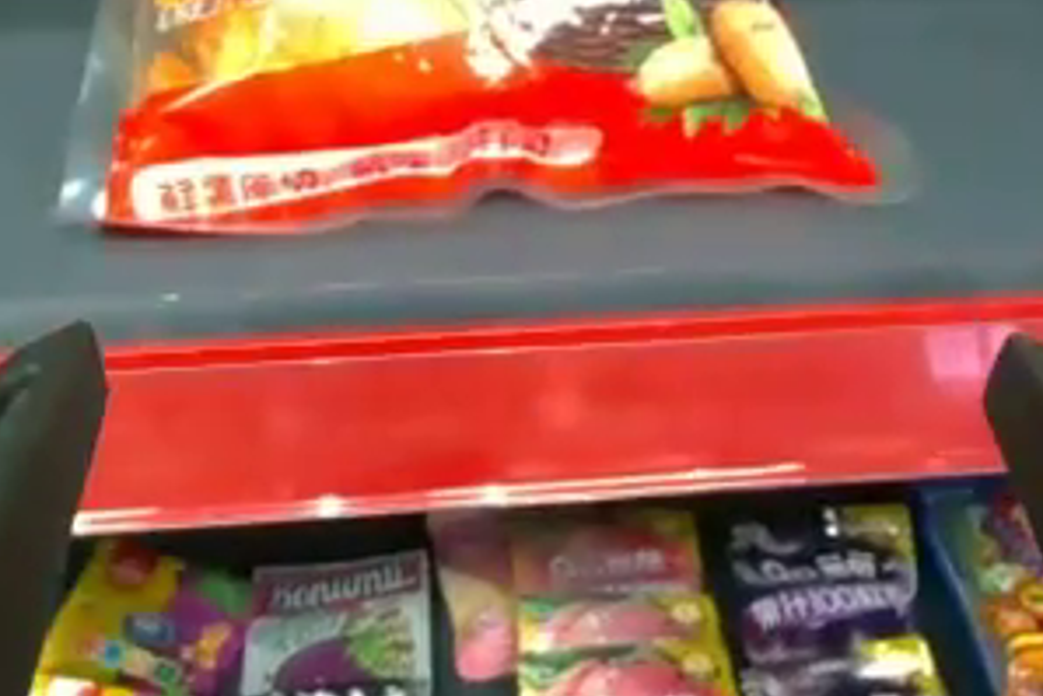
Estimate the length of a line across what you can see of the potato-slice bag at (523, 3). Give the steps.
Actual span ≈ 15.7 cm
Endpoints: (103, 3), (775, 3)
Span in pixels = 775 − 103 = 672 px
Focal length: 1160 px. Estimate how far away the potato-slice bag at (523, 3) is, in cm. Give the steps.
Distance = focal length × actual span / span in pixels = 1160 × 15.7 / 672 = 27.1 cm
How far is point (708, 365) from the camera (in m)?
0.241
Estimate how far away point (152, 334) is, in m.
0.239
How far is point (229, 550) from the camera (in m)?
0.701
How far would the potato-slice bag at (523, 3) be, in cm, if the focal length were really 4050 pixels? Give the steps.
Distance = focal length × actual span / span in pixels = 4050 × 15.7 / 672 = 94.6 cm
